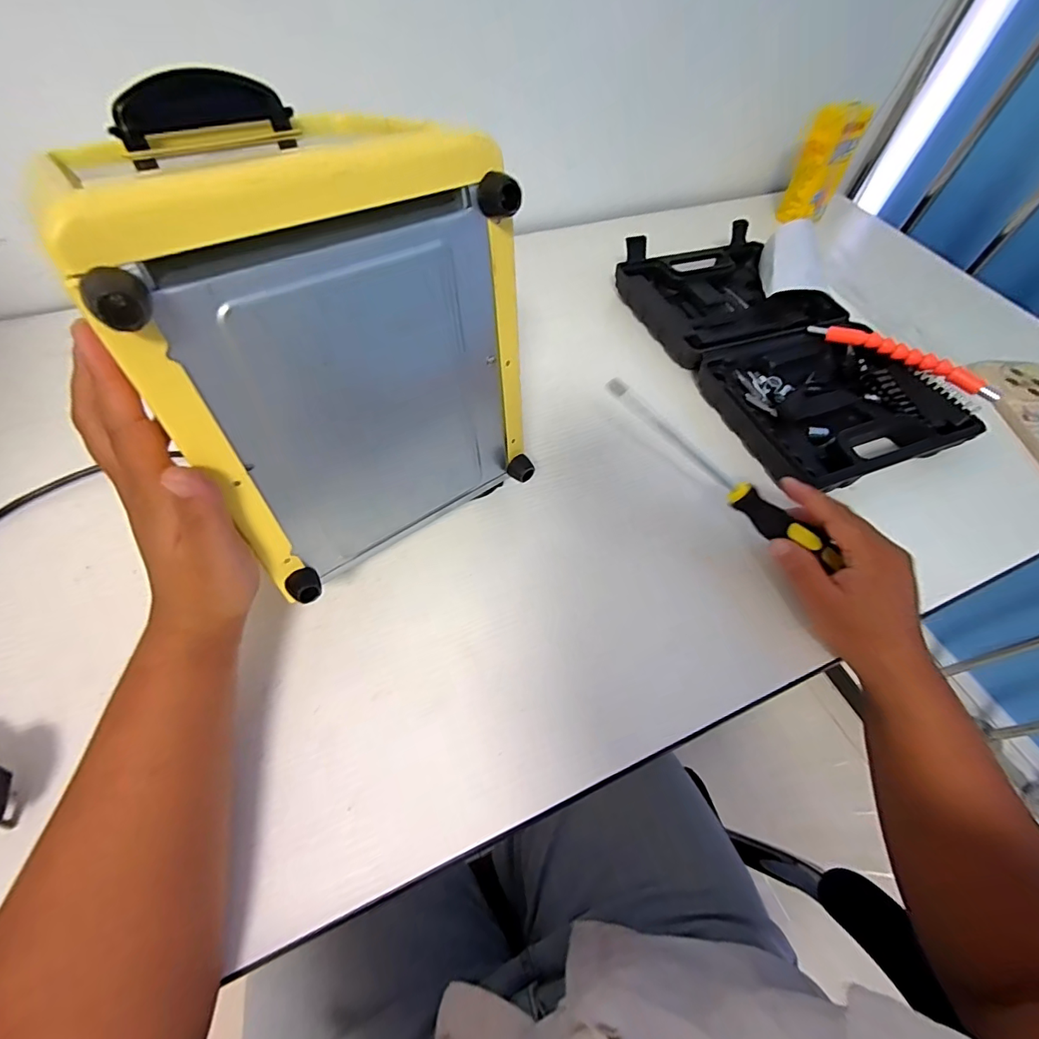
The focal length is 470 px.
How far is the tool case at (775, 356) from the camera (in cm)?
49.7
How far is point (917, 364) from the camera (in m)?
0.445
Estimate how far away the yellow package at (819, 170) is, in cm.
62.5
